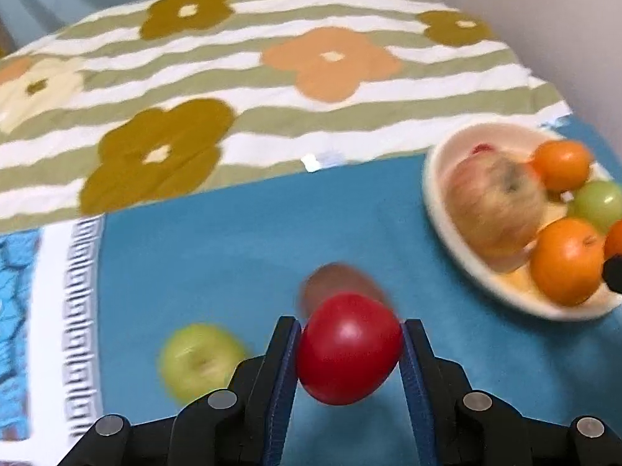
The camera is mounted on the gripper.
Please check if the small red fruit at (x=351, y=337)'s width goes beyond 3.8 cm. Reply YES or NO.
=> NO
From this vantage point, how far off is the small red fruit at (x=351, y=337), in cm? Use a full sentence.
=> From the lens, the small red fruit at (x=351, y=337) is about 10.2 cm away.
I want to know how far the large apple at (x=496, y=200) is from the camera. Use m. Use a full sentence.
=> The large apple at (x=496, y=200) appears at a camera distance of 0.223 m.
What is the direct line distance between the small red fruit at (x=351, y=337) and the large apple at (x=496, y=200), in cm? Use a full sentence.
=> The 3D distance between the small red fruit at (x=351, y=337) and the large apple at (x=496, y=200) comes to 15.9 cm.
